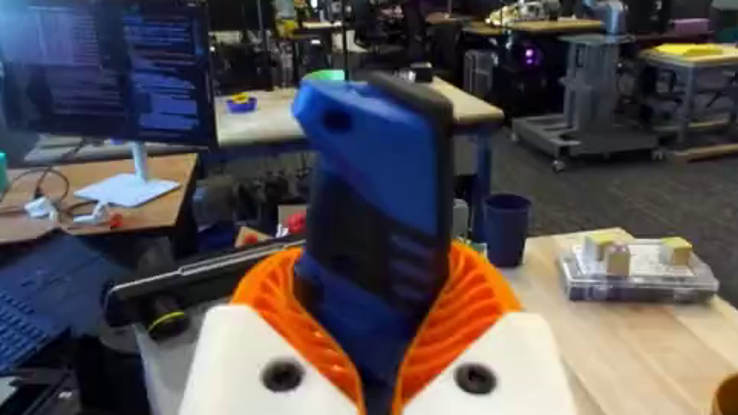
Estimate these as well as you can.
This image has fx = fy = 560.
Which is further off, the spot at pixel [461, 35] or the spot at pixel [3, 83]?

The spot at pixel [461, 35]

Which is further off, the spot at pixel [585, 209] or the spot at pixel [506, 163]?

The spot at pixel [506, 163]

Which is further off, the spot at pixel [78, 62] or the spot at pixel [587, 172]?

The spot at pixel [587, 172]

